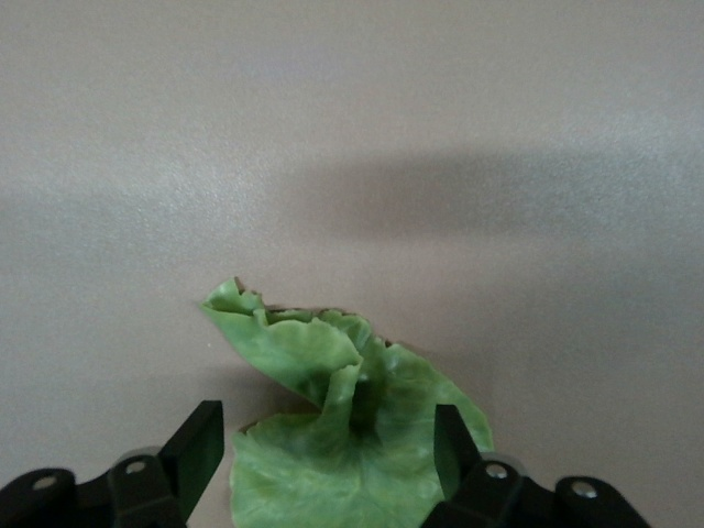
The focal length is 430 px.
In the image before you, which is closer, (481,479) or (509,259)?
(481,479)

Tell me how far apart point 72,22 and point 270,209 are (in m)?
0.101

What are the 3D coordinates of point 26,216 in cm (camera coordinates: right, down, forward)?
(-13.3, -2.1, 17.1)

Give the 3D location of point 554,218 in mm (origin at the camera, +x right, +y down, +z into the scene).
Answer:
(80, -20, 170)

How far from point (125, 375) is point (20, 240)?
0.070 meters

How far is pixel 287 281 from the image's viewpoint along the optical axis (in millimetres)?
175

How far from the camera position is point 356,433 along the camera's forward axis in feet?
0.560

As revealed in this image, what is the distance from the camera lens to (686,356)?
179mm

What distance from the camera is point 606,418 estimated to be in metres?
0.184

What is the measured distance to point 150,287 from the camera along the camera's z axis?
17.6cm

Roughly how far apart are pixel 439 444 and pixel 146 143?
0.515 feet

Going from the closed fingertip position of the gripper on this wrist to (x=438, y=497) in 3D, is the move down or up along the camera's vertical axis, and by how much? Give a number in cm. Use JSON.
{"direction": "down", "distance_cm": 2.8}

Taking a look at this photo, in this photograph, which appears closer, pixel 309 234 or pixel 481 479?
pixel 481 479

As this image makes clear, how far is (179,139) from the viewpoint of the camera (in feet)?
0.546

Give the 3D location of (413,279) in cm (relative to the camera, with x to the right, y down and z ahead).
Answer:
(2.4, 0.5, 17.5)

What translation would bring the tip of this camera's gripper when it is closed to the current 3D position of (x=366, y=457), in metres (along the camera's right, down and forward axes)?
(0.015, 0.012, 0.004)

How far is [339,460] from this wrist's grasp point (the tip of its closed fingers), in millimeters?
13

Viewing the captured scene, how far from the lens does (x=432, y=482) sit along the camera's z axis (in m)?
0.165

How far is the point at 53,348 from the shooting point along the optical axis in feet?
0.590

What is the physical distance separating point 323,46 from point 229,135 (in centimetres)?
5.0

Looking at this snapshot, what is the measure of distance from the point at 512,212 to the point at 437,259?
3.5cm

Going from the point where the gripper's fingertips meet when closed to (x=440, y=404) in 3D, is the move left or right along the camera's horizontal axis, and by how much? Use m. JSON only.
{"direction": "right", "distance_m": 0.040}

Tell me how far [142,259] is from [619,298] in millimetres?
198

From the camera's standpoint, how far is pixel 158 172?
0.168 meters

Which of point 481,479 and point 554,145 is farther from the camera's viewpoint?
point 554,145
